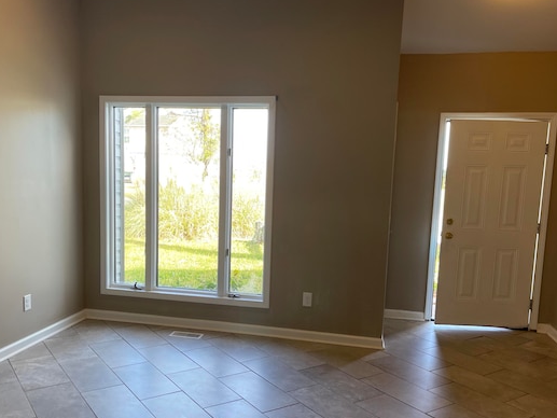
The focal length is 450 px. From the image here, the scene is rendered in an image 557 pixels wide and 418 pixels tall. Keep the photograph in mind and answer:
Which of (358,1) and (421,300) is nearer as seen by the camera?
(358,1)

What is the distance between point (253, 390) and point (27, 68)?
9.38ft

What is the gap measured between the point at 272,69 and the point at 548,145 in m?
2.68

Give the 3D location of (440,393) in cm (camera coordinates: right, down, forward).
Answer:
(107, 123, 296)

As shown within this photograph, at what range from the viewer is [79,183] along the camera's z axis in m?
4.02

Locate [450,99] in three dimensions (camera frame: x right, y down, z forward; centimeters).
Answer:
(165, -104, 439)

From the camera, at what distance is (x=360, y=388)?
2.97 metres

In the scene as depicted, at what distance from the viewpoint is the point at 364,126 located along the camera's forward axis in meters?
3.63

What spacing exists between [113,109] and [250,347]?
2452 mm

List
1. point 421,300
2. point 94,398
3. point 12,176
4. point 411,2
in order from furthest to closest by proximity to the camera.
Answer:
point 421,300 → point 411,2 → point 12,176 → point 94,398

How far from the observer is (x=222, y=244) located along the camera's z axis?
3985 millimetres

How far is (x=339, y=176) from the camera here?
3.69 meters

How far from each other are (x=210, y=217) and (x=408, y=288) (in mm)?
2142

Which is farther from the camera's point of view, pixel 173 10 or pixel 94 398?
pixel 173 10

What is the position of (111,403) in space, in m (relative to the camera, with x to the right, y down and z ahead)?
(-1.00, 1.16, 2.59)

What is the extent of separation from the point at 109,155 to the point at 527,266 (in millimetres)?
4082

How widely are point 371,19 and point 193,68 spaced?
4.91ft

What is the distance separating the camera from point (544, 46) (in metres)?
4.18

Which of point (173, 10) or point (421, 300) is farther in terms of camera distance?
point (421, 300)

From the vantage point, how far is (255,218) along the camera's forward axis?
3.94m

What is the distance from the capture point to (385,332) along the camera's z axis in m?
4.14

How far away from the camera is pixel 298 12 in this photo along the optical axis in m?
3.67

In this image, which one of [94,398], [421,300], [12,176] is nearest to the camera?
[94,398]
